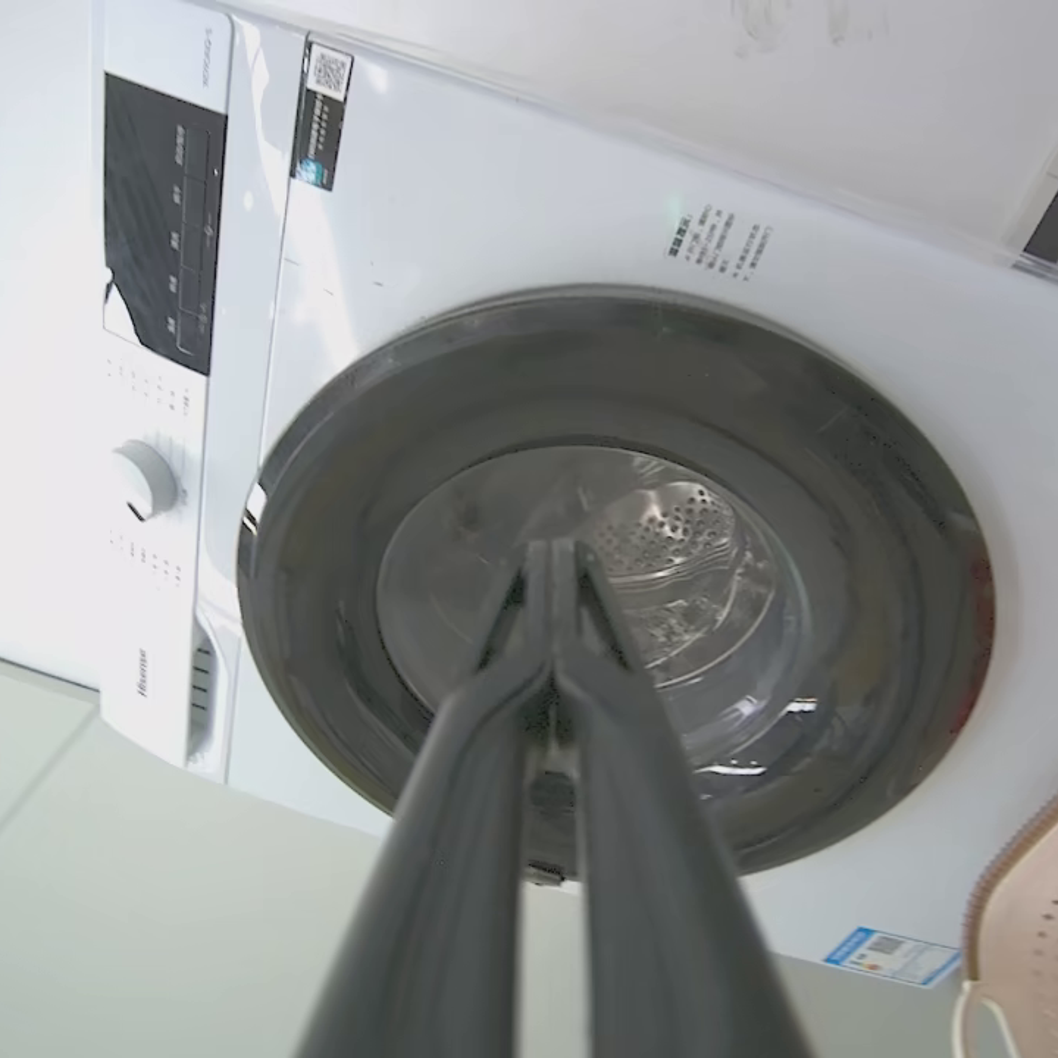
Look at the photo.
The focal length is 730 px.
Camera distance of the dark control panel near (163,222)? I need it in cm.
42.0
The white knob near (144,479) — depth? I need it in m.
0.496
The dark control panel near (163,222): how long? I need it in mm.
151
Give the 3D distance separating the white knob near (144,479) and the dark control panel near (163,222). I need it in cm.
17.2
